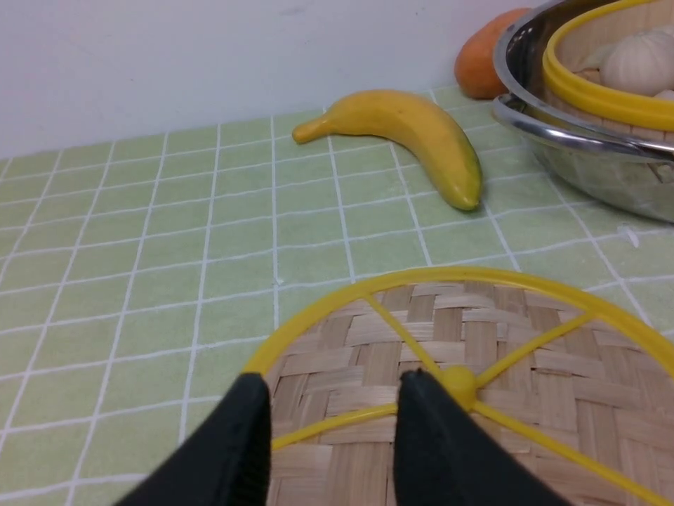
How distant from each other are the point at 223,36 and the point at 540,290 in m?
0.323

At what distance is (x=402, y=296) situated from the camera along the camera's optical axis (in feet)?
1.099

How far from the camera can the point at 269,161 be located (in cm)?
48.6

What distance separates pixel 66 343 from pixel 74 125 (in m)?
0.248

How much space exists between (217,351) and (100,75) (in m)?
0.289

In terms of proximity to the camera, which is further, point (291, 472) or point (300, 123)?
point (300, 123)

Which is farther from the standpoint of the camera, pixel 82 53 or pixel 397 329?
pixel 82 53

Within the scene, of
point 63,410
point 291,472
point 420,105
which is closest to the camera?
point 291,472

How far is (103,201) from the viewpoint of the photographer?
0.465 metres

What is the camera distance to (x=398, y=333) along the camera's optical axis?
1.004ft

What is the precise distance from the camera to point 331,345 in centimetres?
30.9

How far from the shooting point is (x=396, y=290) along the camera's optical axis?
342 millimetres

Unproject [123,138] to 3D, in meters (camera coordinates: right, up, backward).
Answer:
(-0.184, 0.099, -0.543)

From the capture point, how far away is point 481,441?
89 mm

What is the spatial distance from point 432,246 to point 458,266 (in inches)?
1.29

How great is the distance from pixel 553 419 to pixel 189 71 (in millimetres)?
399

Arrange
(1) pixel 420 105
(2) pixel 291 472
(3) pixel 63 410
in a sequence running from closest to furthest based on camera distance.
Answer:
1. (2) pixel 291 472
2. (3) pixel 63 410
3. (1) pixel 420 105

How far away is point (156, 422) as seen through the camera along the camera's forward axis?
302 millimetres

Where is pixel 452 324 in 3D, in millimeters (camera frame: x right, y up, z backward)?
(56, -34, -306)

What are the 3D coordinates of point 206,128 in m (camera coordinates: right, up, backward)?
(-0.112, 0.106, -0.540)

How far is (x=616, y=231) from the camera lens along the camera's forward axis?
37.8 cm

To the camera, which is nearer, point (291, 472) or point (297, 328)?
point (291, 472)

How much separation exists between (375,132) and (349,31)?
9.4 cm
